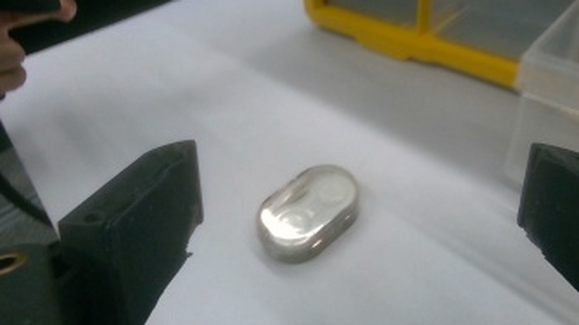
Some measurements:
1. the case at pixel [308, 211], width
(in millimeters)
about 42 millimeters
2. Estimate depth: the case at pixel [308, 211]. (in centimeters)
about 20.6 centimeters
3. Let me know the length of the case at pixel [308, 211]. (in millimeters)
about 63 millimeters
